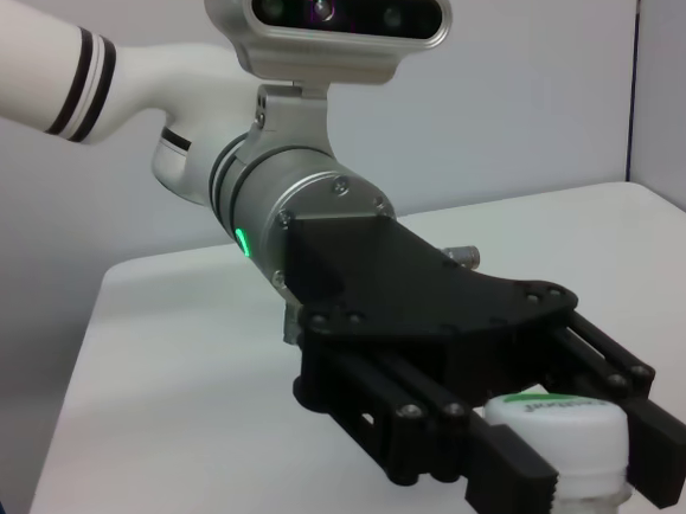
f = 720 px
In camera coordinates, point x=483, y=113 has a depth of 77 centimetres.
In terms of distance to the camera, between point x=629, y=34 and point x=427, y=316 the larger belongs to point x=629, y=34.
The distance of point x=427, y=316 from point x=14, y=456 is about 82 centimetres.
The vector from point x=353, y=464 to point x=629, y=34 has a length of 56 centimetres.
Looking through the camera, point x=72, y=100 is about 36 centimetres away.
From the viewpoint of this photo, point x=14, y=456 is 86 centimetres away.
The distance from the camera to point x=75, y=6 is 65 centimetres.
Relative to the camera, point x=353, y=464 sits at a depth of 46 centimetres.
